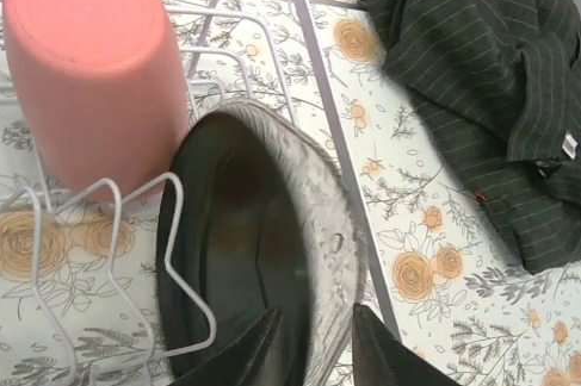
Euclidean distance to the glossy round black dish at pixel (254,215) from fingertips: 5.5 cm.
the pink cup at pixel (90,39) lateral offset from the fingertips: 8.0 cm left.
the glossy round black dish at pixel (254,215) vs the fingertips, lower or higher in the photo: Higher.
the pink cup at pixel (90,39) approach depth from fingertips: 8.1 cm.
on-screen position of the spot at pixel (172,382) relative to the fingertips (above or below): Below.
